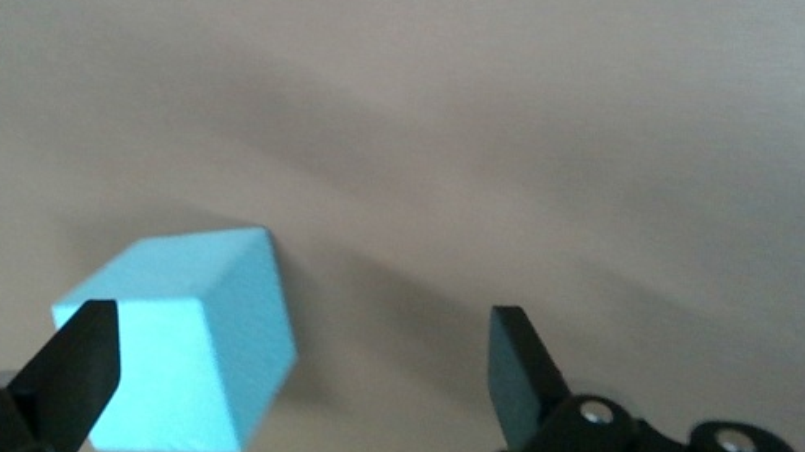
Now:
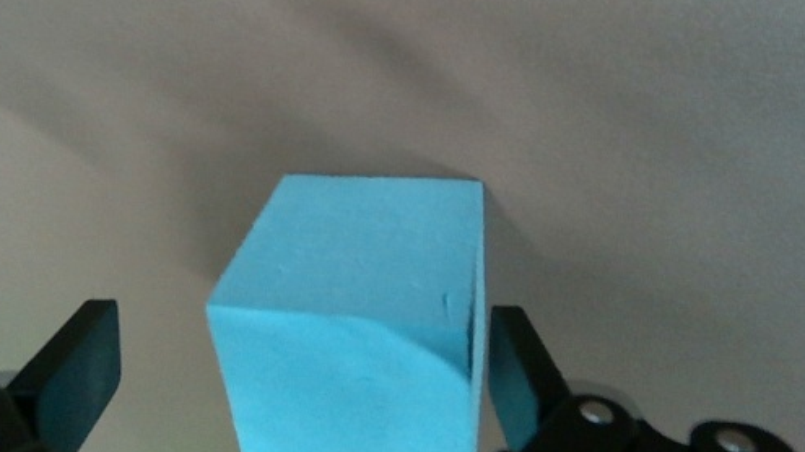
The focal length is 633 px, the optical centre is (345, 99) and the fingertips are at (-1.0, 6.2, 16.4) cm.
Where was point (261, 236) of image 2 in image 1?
[109, 272]
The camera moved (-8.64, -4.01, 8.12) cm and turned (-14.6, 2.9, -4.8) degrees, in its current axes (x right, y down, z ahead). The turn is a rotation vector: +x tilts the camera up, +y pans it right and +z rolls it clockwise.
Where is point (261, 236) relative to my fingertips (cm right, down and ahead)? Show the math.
Match in image 1: (109, 272)
Lens distortion: small
With the camera's turn undone = (109, 272) rotated by (14.6, -2.9, 4.8) degrees = (73, 87)
Shift in x = 73 − 261 = -188 px
Pixels from centre = 73 − 345 = -272 px
Depth = (focal length × move right − pixels from centre × move ahead) / shift = (633 × (-8.64) − (-272) × 8.12) / (-188) = (-5469.12 − (-2208.64)) / (-188) = -3260.48 / (-188) = 17.3 cm
Right of the camera = (x − centre x) × depth / focal length = (261 − 345) × 17.3 / 633 = -2.3 cm
Down from the camera = (y − centre y) × depth / focal length = (236 − 99) × 17.3 / 633 = 3.7 cm
Offset = (right, down, depth) − fingertips = (-2.3, 3.7, 17.3) − (-1.0, 6.2, 16.4) = (-1.3, -2.5, 0.9) cm
If I closed now, would that point be between the fingertips? no
